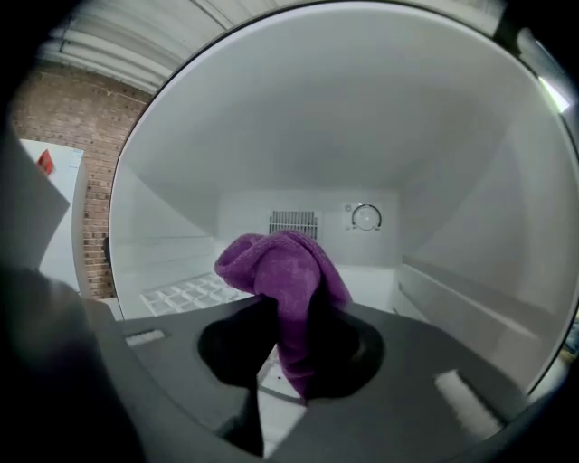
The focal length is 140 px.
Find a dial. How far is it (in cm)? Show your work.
Pixel: (365, 216)
Edges: (366, 204), (366, 230)
Size in the image = 230 - 204 = 26 px
True size ~ 3.7 cm
Depth = focal length * true size / size in the image = 140 * 3.7 / 26 = 19.9 cm
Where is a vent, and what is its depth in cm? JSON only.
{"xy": [292, 222], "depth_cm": 22.3}
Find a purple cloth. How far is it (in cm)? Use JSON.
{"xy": [284, 280], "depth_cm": 8.6}
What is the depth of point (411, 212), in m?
0.136
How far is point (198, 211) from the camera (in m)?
0.233
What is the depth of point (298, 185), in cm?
19.9
